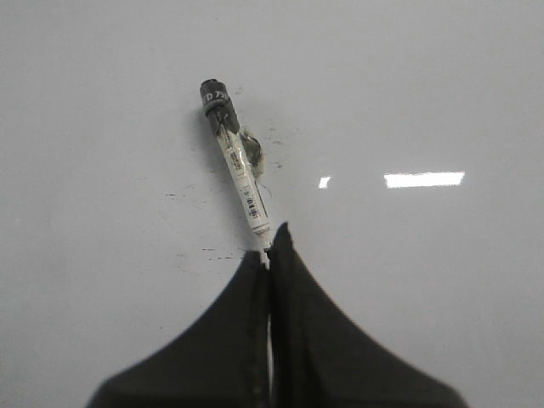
**camera to the surface at (190,116) distance pls
No need to be exact.**
approximately 13 inches

**how far away is the surface at (473,32) from the camera in this shot
No need to be exact.**
approximately 13 inches

**Depth to the surface at (475,42), please. No need to be exact.**
approximately 13 inches

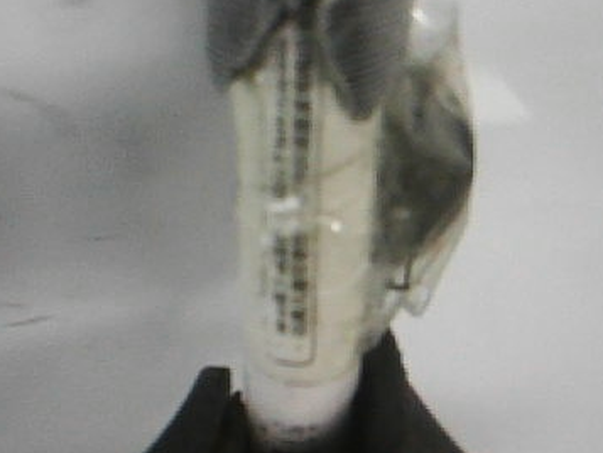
**camera to the surface at (154,349) distance pls
No need to be exact.**
approximately 7 inches

**how far away is the surface at (230,163) from the camera in this shot
No need to be exact.**
approximately 6 inches

**Depth to the surface at (404,436), please. No need to be exact.**
approximately 4 inches

